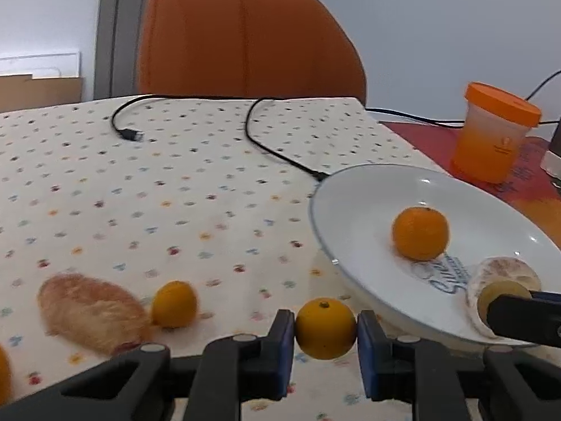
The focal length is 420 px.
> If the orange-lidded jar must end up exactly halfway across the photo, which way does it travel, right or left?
Left
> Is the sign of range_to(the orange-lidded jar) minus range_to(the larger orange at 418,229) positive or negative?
Positive
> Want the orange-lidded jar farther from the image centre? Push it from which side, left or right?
Left
